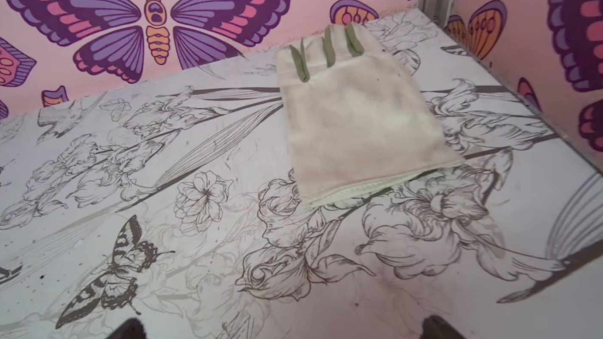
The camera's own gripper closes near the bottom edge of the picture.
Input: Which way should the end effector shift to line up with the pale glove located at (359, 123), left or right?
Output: right
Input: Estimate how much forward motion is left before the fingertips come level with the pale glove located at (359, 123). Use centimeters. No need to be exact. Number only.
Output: 20
